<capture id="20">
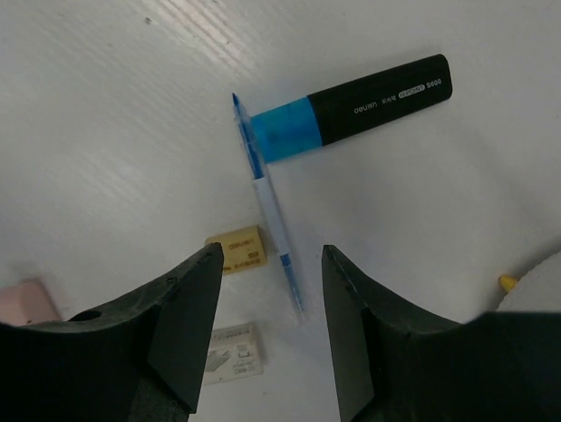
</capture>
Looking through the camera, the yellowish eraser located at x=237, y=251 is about 205 millimeters away.
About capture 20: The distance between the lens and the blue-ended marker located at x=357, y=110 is 178 millimeters.
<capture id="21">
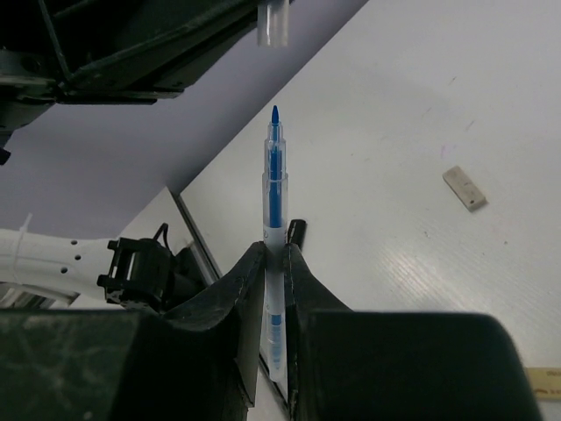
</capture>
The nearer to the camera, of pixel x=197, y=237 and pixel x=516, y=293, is pixel x=516, y=293.
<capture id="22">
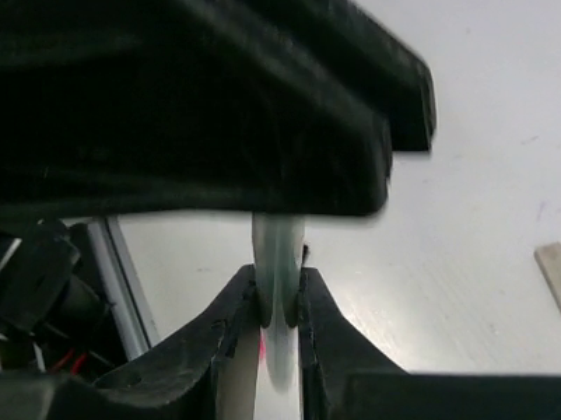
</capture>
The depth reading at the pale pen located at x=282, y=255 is 122 millimeters.
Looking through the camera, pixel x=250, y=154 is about 75 millimeters away.
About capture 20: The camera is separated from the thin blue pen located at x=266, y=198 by 206 millimeters.
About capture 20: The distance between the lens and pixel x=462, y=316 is 241 millimeters.
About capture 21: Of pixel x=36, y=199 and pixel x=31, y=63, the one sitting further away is pixel x=36, y=199.
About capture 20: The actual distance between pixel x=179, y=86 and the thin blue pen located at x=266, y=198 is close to 76 millimeters.
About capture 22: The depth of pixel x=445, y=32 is 579 millimeters.
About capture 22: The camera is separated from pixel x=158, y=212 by 85 millimeters.
